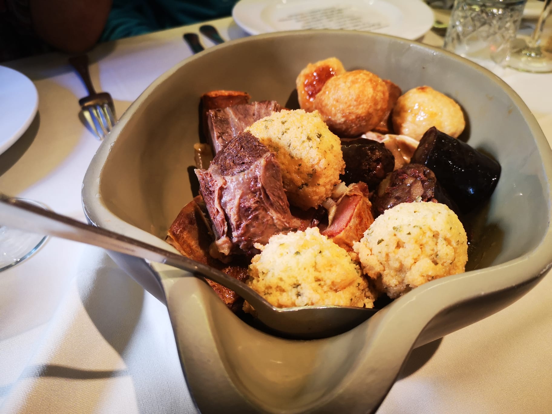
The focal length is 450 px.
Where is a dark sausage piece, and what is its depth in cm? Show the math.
Location: (458, 168)
Opposite edges: (422, 137), (489, 196)
Size in pixels = √((489 − 422)² + (196 − 137)²) = 89 px
True size ≈ 5.0 cm
Distance from the camera = focal length × true size / size in pixels = 450 × 5.0 / 89 = 25.3 cm
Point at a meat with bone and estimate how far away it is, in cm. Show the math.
Location: (244, 196)
Opposite edges: (240, 134), (249, 254)
Size in pixels = √((249 − 240)² + (254 − 134)²) = 120 px
True size ≈ 5.8 cm
Distance from the camera = focal length × true size / size in pixels = 450 × 5.8 / 120 = 21.8 cm
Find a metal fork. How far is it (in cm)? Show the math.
Location: (94, 101)
Opposite edges: (78, 56), (106, 134)
Size in pixels = √((106 − 78)² + (134 − 56)²) = 83 px
True size ≈ 6.9 cm
Distance from the camera = focal length × true size / size in pixels = 450 × 6.9 / 83 = 37.4 cm
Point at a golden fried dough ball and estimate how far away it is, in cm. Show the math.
Location: (426, 113)
Opposite edges: (393, 111), (463, 116)
Size in pixels = √((463 − 393)² + (116 − 111)²) = 70 px
True size ≈ 4.5 cm
Distance from the camera = focal length × true size / size in pixels = 450 × 4.5 / 70 = 28.9 cm
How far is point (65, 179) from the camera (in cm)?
33.0
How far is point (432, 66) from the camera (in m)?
0.30
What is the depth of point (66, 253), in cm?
27.9
